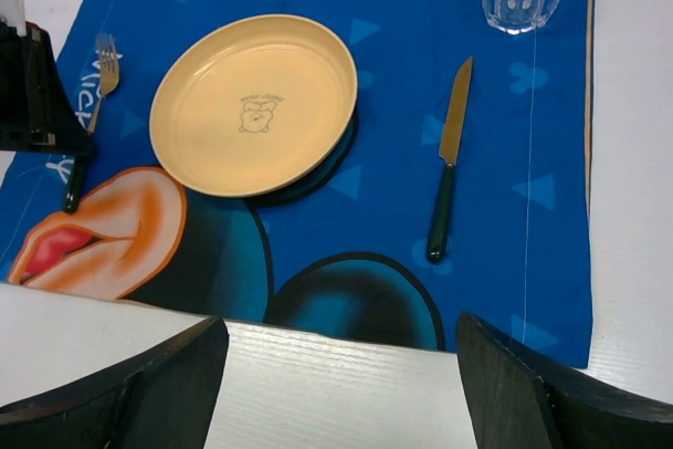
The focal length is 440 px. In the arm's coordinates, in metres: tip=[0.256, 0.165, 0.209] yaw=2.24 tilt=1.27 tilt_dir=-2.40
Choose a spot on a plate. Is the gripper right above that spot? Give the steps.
Plate: at (254, 105)
Where the gripper would land: (405, 388)
Error right in the image ≈ -0.130 m
Error up in the image ≈ 0.266 m
Image right, in the arm's axes = (cos(yaw), sin(yaw)) = (cos(2.24), sin(2.24)) = (-0.620, 0.784)
Image up, in the arm's axes = (-sin(yaw), cos(yaw)) = (-0.784, -0.620)
Move = error right × image right + error up × image up = -0.130 × (-0.620, 0.784) + 0.266 × (-0.784, -0.620) = (-0.128, -0.267) m
Target = tip + move = (0.256, 0.165) + (-0.128, -0.267) = (0.128, -0.102) m
Distance to move = √((-0.128)² + (-0.267)²) = 0.296 m
Lined up (within 0.02 m)? 0.296 ≥ 0.02, so no
